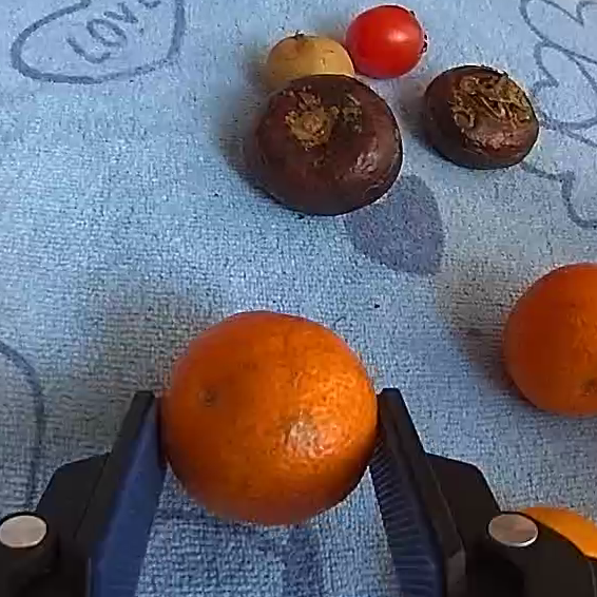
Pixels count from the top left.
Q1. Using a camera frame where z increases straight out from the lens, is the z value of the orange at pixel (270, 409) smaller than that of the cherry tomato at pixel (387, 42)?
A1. yes

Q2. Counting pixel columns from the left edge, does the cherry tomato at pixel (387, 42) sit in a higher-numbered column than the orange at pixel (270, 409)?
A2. yes

